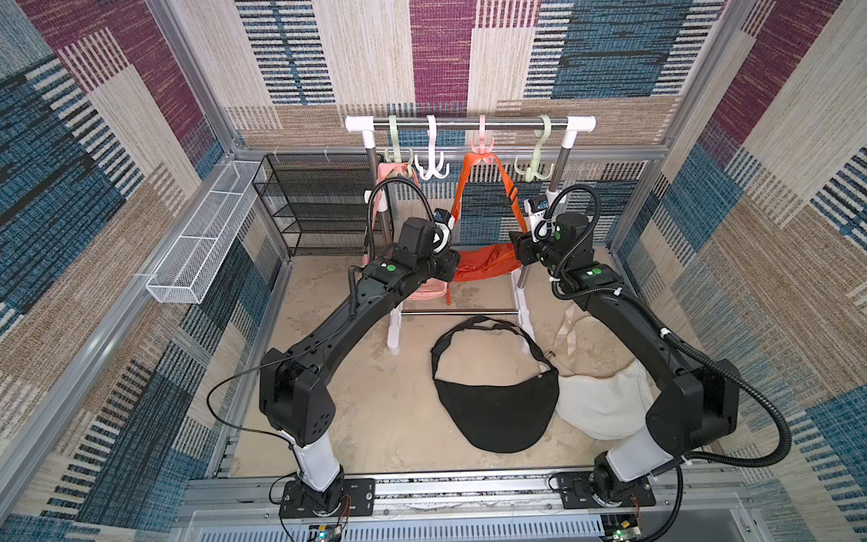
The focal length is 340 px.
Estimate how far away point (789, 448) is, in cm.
38.8
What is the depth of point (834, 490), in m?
0.582
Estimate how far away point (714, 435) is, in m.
0.460
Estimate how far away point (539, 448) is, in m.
0.805
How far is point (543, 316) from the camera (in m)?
1.027
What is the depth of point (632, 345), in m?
0.529
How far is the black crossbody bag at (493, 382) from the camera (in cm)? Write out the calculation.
Edges: (443, 332), (543, 432)
True span ~ 35.7 cm
Apparent span = sqrt((543 - 443)**2 + (432 - 332)**2) = 141 px
Distance from the camera = focal length * true span / apparent span = 340 * 35.7 / 141 = 86.1 cm
